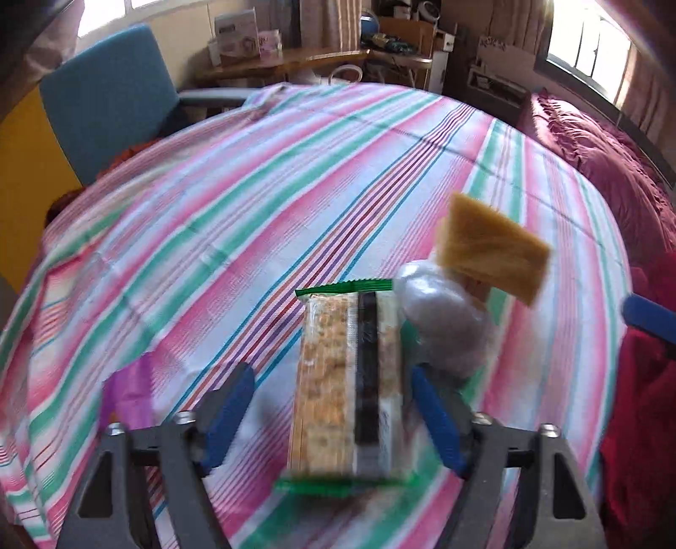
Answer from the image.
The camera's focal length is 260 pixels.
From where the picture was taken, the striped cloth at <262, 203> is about 20 cm away.
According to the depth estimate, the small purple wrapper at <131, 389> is 12 cm from the camera.
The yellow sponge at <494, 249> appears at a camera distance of 10 cm.
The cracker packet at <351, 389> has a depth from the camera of 11 cm.
